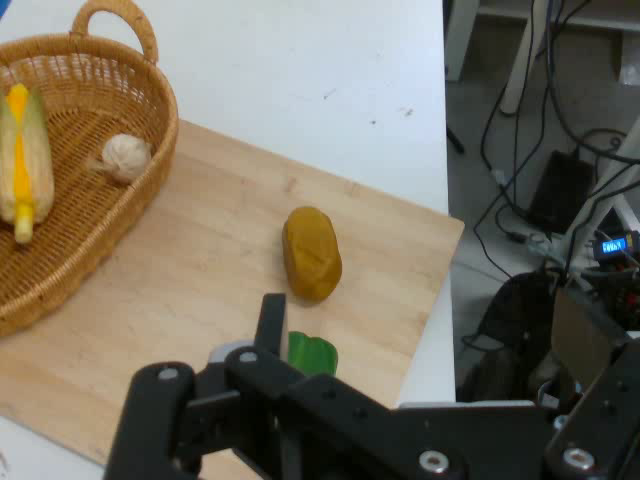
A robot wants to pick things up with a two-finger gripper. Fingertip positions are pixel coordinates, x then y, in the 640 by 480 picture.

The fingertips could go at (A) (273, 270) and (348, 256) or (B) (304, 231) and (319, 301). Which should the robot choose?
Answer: A

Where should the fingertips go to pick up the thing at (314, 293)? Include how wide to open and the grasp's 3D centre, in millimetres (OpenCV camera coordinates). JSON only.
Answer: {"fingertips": [[273, 264], [346, 254]], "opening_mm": 71, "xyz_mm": [-10, 20, 580]}

